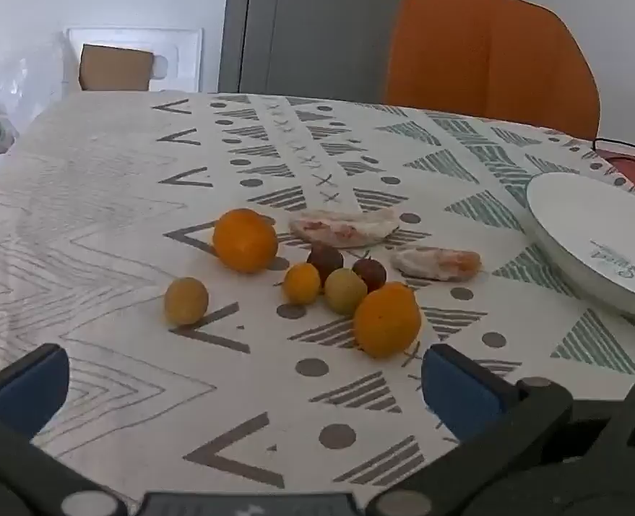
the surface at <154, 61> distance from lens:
162 cm
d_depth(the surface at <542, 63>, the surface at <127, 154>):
48 cm
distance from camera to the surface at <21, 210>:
35 cm
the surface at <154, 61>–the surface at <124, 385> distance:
161 cm
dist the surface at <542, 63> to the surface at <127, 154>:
82 cm
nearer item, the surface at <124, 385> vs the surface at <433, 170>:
The surface at <124, 385>
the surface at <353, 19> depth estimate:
171 cm
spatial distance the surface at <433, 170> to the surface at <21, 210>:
37 cm
